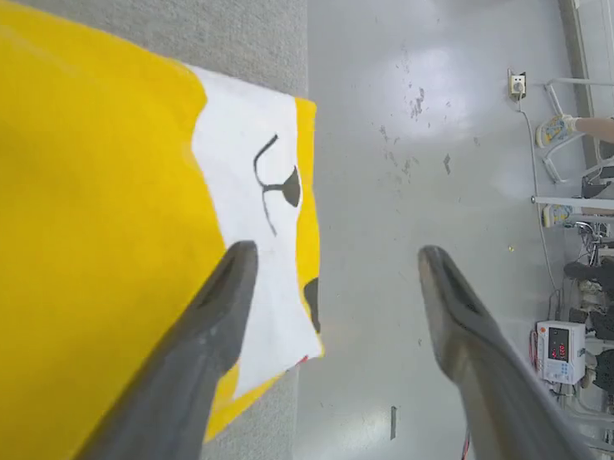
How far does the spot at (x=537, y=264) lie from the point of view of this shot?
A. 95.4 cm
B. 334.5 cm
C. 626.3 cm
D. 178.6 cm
D
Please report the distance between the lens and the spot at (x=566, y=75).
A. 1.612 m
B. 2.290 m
B
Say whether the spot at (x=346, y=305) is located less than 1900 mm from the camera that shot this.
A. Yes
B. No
A
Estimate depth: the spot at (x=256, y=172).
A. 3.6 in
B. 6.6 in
B
